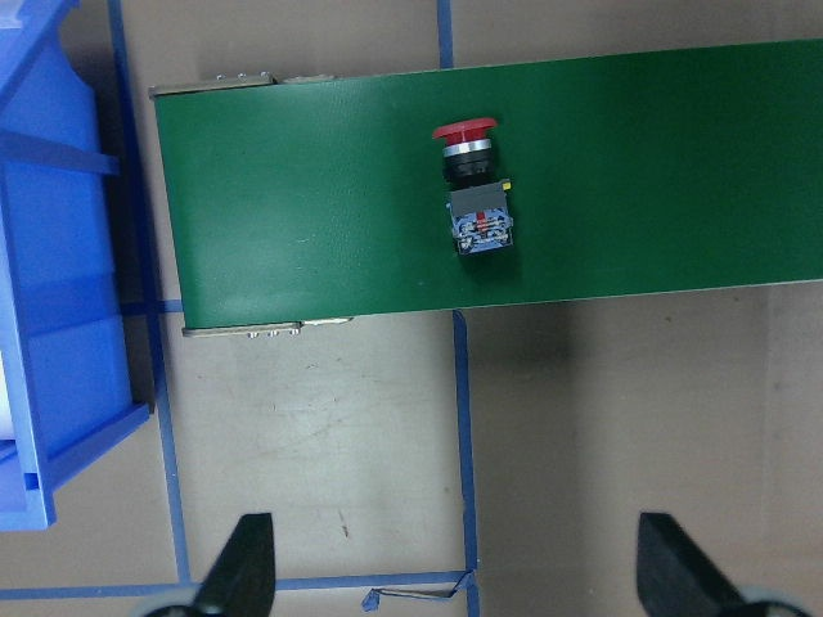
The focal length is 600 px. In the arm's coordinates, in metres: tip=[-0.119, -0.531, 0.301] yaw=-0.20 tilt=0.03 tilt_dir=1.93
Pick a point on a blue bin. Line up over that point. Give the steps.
Blue bin: at (67, 408)
Spot straight below the gripper: (440, 349)
Error right in the picture: about -0.240 m
Error up in the picture: about -0.020 m
Picture right, in the arm's axes = (cos(yaw), sin(yaw)) = (cos(-0.20), sin(-0.20)) = (0.980, -0.199)
Picture up, in the arm's axes = (-sin(yaw), cos(yaw)) = (0.199, 0.980)
Move = error right * picture right + error up * picture up = -0.240 * (0.980, -0.199) + (-0.020) * (0.199, 0.980) = (-0.239, 0.028) m
New position = tip + move = (-0.119, -0.531) + (-0.239, 0.028) = (-0.358, -0.503) m
Distance to move = sqrt((-0.239)^2 + 0.028^2) = 0.241 m
Lined up already (within 0.02 m)? 0.241 >= 0.02, so no
